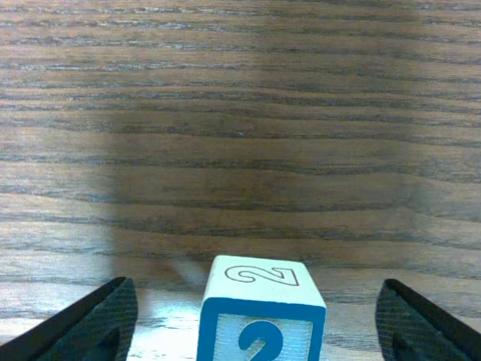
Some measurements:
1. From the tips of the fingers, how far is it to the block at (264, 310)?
2.1 cm
